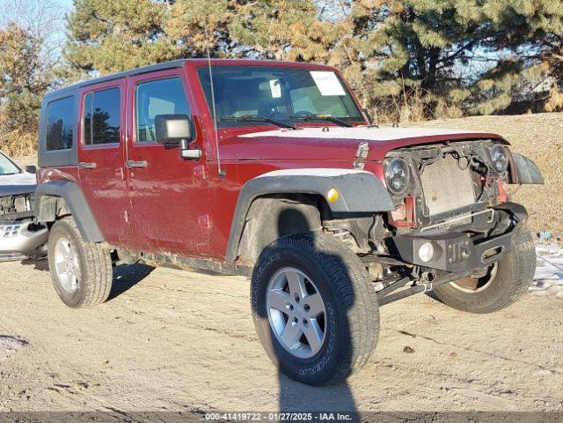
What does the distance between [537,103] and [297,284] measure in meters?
14.5

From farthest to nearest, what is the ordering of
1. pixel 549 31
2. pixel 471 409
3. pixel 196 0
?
1. pixel 196 0
2. pixel 549 31
3. pixel 471 409

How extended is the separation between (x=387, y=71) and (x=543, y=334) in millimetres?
12849

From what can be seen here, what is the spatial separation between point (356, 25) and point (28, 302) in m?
13.0

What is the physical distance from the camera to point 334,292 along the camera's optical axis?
11.9ft

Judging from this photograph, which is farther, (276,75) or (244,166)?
(276,75)

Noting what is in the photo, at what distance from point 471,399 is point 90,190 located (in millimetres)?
3795

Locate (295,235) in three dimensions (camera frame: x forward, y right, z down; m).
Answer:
(3.94, 0.09, 0.16)

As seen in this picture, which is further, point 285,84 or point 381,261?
point 285,84

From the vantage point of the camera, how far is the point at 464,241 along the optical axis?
3773 mm

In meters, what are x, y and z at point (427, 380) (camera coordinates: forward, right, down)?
(3.90, 0.93, 1.07)

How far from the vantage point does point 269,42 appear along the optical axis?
17.4 m

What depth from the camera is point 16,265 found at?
324 inches

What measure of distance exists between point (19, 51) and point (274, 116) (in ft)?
95.8

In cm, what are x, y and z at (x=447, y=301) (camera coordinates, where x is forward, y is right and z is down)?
(534, 144, 78)

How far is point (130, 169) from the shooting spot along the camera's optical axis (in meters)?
5.20

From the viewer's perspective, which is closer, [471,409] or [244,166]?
[471,409]

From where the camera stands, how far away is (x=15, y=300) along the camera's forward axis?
6.35m

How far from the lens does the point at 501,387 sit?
3.75 metres

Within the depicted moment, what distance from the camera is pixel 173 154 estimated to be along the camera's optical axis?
15.6 ft

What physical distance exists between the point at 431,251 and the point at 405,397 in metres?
0.89

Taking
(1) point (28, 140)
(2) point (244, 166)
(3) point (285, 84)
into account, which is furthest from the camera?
(1) point (28, 140)

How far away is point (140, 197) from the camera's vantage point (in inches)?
202
